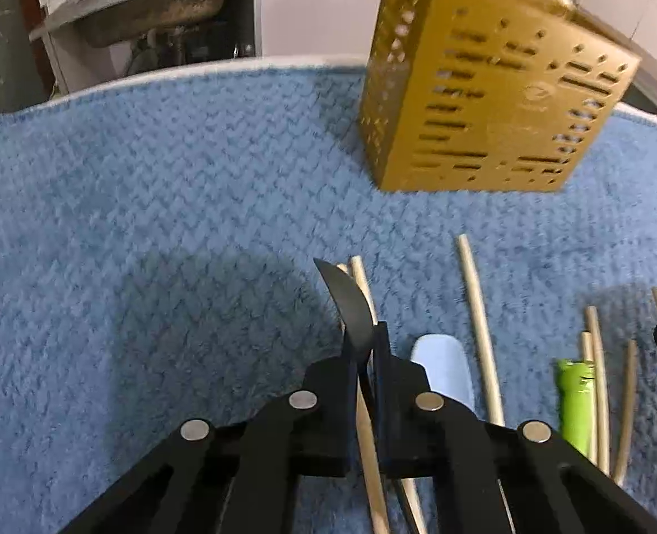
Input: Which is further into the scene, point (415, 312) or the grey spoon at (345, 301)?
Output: Point (415, 312)
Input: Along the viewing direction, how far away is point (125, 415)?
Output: 0.131 m
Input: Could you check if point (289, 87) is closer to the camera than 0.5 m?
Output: Yep
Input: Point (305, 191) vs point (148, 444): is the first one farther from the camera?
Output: Yep
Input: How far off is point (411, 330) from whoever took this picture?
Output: 0.161 m
